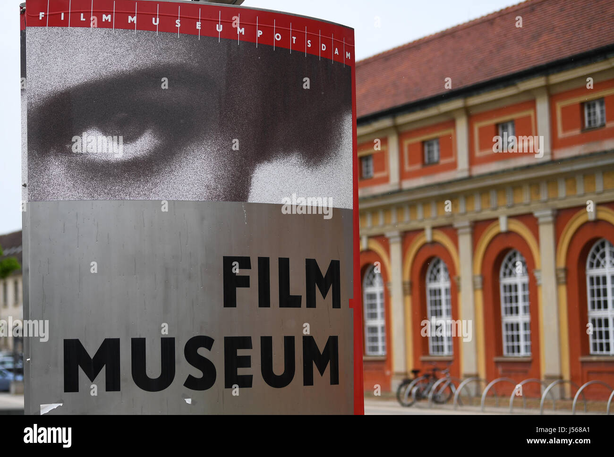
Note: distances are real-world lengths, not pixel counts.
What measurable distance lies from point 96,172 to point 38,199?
0.28 metres

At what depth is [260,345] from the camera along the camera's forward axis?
372 cm

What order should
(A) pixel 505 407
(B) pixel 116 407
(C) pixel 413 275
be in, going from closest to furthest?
(B) pixel 116 407 < (A) pixel 505 407 < (C) pixel 413 275

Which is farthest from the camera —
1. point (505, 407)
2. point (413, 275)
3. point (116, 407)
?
point (413, 275)

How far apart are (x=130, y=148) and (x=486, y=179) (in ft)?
83.5

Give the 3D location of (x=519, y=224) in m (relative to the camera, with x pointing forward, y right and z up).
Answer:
(27.31, 6.86, 0.13)

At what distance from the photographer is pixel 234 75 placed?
3.77 metres

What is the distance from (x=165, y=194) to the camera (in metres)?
3.66

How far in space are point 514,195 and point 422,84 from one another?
6724 millimetres

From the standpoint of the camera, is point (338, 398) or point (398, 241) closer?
point (338, 398)

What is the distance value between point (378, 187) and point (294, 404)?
29.1m

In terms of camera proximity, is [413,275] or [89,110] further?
[413,275]

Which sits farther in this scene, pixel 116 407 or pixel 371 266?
pixel 371 266

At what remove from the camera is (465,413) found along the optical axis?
70.7ft

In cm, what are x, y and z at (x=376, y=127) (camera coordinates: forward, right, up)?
(3228, 266, 387)

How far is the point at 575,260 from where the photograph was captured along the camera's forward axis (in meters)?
25.5

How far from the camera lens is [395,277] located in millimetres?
31719

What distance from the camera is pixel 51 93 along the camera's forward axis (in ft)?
11.9

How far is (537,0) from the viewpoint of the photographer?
29484 millimetres

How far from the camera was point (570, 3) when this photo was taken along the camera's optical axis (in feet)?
91.7

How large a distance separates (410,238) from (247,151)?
28024 millimetres

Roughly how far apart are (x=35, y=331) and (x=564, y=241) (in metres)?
24.1

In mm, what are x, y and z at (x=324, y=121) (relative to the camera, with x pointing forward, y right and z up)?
(4059, 85, 516)
